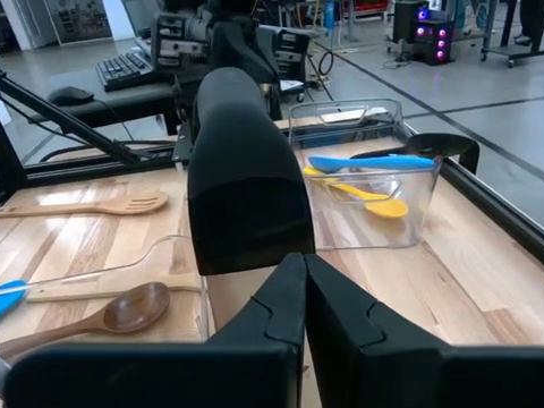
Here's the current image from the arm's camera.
(1) What depth would a depth sensor at the camera report for the surface at [358, 49]?
Solution: ~534.7 cm
(2) Need to know the nearer one: the surface at [465, 323] or the surface at [189, 286].
Solution: The surface at [465, 323]
(3) What's the distance from my viewpoint to the surface at [57, 17]?
Solution: ~491.4 cm
(4) How much distance separates the camera from the surface at [359, 297]?
Solution: ~7.4 cm
(5) Could you estimate how far the surface at [180, 256] is from the camera?
Solution: ~45.8 cm
